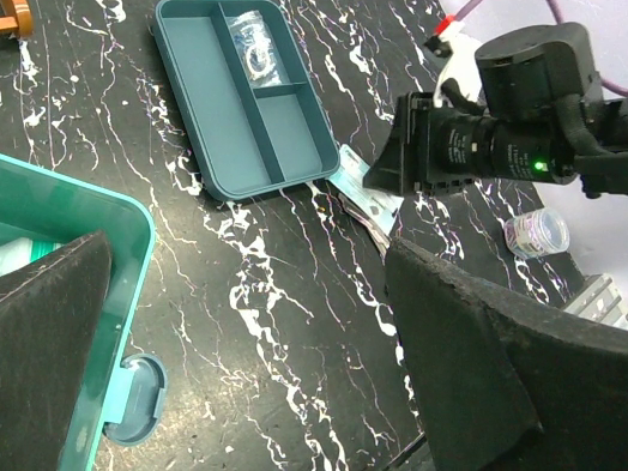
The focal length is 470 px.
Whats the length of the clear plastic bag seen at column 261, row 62 0.081 m
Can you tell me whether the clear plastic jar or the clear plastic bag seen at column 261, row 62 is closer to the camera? the clear plastic bag
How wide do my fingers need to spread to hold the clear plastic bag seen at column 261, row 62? 0.041 m
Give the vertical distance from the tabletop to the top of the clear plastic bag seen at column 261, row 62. 0.025 m
